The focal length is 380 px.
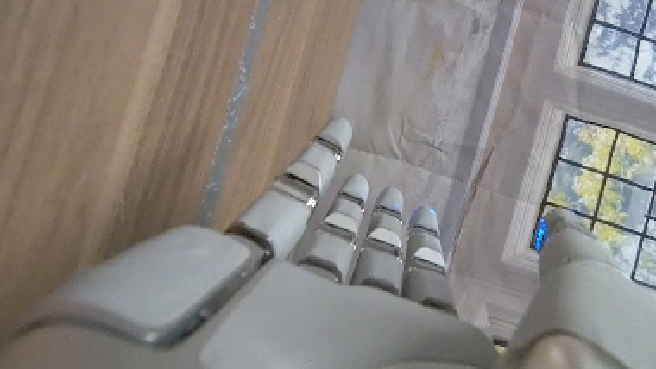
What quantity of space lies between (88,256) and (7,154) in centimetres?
5.3

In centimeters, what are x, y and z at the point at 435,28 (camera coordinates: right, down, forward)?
(14.1, -18.6, 48.2)

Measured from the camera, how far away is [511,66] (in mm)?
454

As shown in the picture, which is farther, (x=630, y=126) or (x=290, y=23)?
(x=630, y=126)

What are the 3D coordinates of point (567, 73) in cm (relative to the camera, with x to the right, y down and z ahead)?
(30.1, -13.1, 43.8)

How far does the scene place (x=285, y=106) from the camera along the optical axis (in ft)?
1.099

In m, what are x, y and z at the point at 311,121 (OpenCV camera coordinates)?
(-0.013, -0.062, 0.421)

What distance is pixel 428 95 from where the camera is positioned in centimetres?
47.5

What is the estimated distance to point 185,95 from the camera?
0.666 ft

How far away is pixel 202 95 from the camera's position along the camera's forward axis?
8.50 inches

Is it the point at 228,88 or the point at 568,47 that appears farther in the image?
the point at 568,47

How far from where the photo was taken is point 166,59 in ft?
0.601

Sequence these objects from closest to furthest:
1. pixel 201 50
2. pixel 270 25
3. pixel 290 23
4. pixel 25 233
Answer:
1. pixel 25 233
2. pixel 201 50
3. pixel 270 25
4. pixel 290 23

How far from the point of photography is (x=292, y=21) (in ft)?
0.992

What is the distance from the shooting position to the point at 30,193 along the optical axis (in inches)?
5.54

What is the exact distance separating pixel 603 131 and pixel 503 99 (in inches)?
5.17

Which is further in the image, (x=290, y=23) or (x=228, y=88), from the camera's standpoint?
(x=290, y=23)

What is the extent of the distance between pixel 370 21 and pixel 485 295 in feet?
1.164

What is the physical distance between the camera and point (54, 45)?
0.442 feet

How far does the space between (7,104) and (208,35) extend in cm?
9.9

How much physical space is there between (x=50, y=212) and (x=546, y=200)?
457mm

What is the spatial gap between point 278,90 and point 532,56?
0.335m

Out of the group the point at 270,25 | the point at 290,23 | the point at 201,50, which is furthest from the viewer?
the point at 290,23
